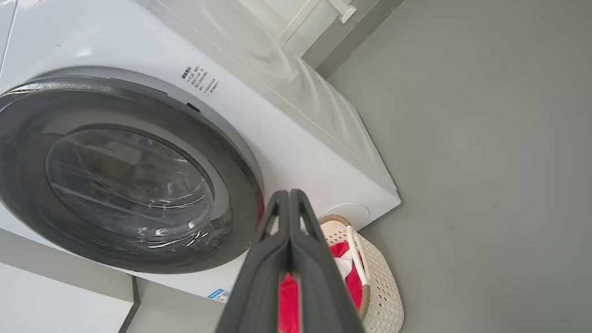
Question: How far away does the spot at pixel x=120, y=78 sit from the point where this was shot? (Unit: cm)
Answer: About 34.2 cm.

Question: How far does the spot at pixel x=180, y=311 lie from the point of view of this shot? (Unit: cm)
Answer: Depth: 119.9 cm.

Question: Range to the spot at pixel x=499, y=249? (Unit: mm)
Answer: Approximately 423 mm.

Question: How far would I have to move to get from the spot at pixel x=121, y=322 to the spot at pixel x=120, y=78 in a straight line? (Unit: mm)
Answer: Roughly 1803 mm in a straight line.

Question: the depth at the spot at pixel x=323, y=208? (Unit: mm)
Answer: The spot at pixel x=323, y=208 sits about 560 mm away.

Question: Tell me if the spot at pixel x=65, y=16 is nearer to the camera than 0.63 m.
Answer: Yes

